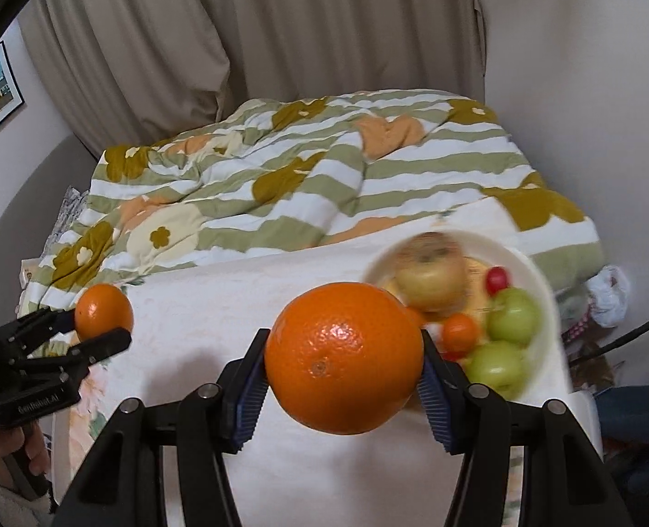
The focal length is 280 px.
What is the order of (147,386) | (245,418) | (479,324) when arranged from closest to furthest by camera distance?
(245,418) < (479,324) < (147,386)

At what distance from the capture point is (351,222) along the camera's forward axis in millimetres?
604

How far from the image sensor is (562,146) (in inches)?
22.39

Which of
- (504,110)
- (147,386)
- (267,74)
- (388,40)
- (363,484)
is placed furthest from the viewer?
(267,74)

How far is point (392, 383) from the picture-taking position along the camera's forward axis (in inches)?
3.13

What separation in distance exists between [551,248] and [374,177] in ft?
1.536

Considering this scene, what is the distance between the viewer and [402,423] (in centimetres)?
20.9

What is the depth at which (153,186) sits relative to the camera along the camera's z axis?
85.1 cm

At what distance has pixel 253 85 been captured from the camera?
3.590 feet

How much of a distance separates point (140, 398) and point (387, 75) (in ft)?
4.645

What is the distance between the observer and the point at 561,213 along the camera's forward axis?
1.226 feet

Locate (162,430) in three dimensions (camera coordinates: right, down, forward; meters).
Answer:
(-0.048, 0.048, 0.061)

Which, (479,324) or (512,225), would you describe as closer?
(479,324)

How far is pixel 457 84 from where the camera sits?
1061mm

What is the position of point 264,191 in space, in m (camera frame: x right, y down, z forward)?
(-0.154, -0.185, 0.698)

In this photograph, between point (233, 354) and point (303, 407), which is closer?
point (303, 407)

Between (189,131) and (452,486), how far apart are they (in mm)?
1463

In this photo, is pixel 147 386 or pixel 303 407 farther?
pixel 147 386

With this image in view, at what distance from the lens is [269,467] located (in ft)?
0.676

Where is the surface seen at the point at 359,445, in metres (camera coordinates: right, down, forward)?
(0.028, 0.157, 0.206)

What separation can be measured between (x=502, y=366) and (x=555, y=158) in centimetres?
85.2

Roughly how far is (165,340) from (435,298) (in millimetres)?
319
